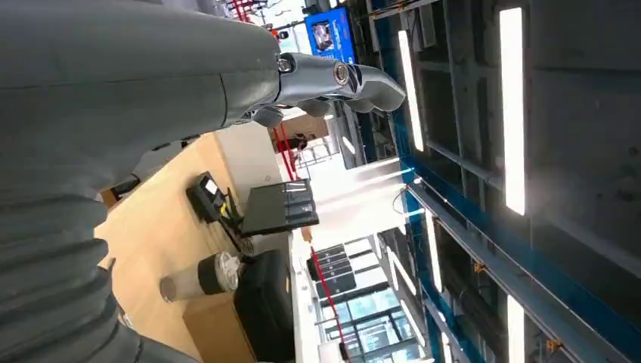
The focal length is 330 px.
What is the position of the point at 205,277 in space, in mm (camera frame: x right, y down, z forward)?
(-261, 204, 698)

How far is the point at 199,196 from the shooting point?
1016 millimetres

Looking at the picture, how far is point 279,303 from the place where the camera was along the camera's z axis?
77.3cm

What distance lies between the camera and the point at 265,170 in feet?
5.298

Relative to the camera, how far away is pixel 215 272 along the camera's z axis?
69.6 centimetres

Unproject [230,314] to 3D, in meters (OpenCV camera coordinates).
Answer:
(-0.224, 0.310, 0.760)

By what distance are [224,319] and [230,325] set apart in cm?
2.0

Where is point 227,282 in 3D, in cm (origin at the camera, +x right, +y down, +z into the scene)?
(-21.8, 22.0, 71.7)

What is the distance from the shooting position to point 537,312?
7.792ft

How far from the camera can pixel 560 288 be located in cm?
215.3

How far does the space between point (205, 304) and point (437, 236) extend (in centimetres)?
365.9

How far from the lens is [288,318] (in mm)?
781

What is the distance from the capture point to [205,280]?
2.287 feet

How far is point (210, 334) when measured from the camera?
0.766 meters
